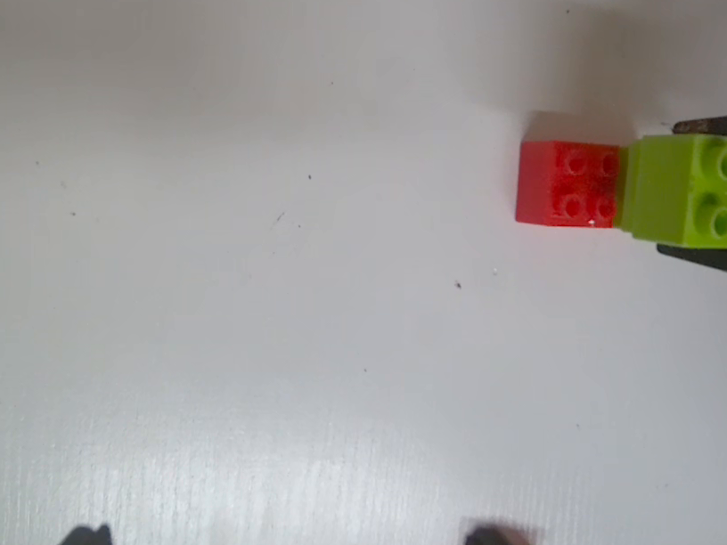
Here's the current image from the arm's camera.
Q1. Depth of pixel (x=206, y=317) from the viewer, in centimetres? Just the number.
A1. 21.4

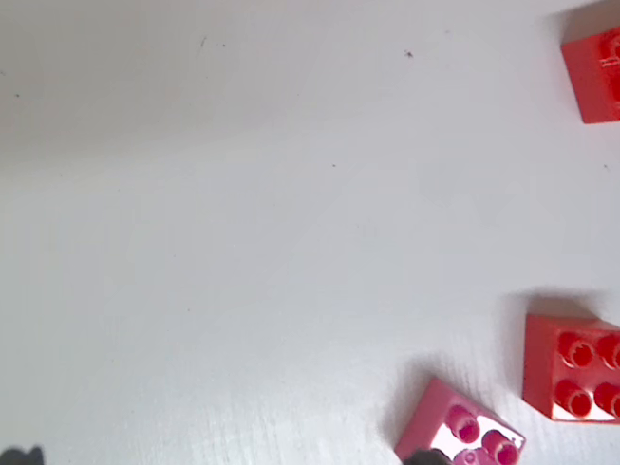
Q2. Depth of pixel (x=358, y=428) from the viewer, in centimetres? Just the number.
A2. 26.2

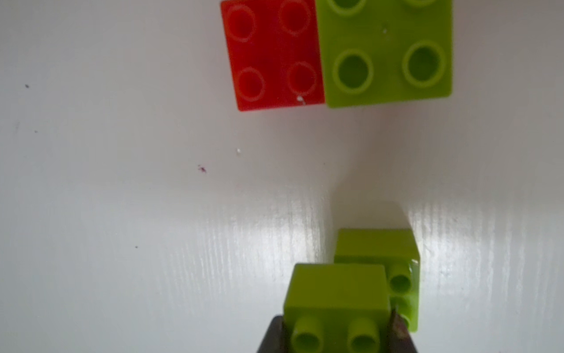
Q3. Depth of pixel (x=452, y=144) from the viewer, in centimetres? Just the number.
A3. 10.3

